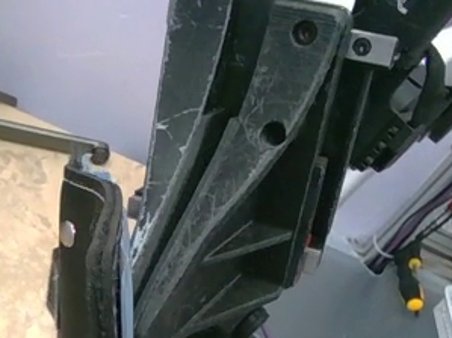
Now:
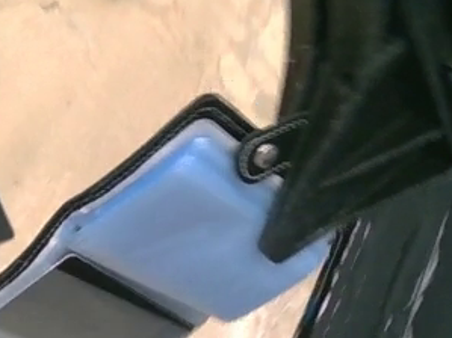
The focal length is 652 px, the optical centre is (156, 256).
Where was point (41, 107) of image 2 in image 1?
out of view
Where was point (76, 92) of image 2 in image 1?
out of view
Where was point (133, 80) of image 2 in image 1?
out of view
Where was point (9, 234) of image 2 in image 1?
out of view
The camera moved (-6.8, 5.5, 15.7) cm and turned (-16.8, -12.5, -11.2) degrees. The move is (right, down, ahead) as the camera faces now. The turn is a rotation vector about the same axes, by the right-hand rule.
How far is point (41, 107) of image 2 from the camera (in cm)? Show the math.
Same point in image 1: out of view, so can't triangulate
Depth ≈ 42.2 cm
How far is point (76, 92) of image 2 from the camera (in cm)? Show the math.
Same point in image 1: out of view, so can't triangulate
Depth ≈ 43.2 cm
